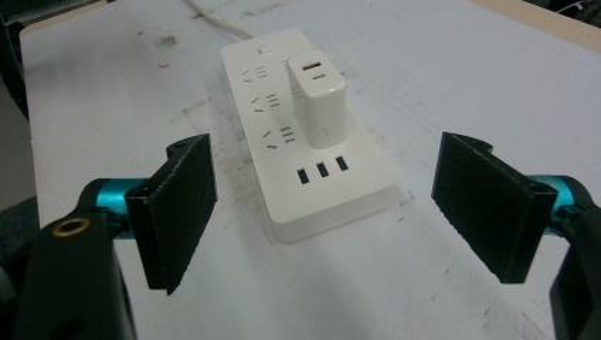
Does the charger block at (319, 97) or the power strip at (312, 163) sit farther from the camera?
It would be the power strip.
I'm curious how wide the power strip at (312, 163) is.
My estimate is 81 millimeters.
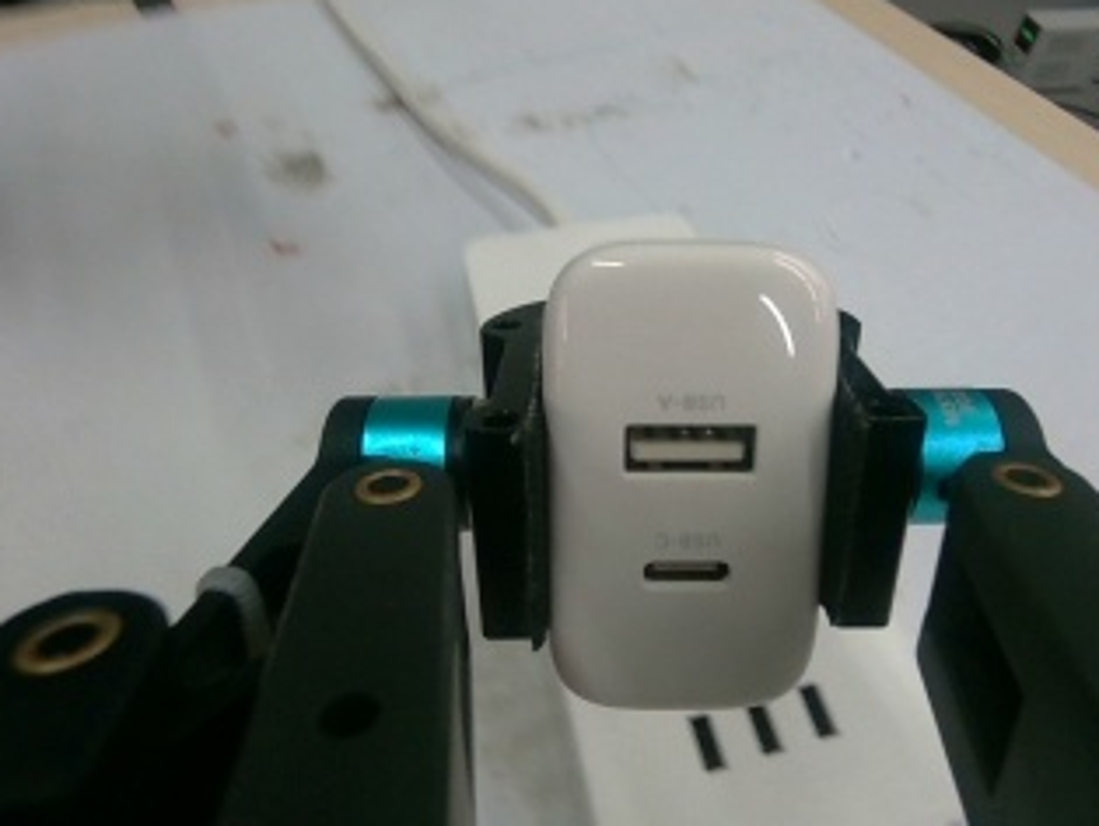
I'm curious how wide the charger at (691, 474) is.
My estimate is 32 millimeters.
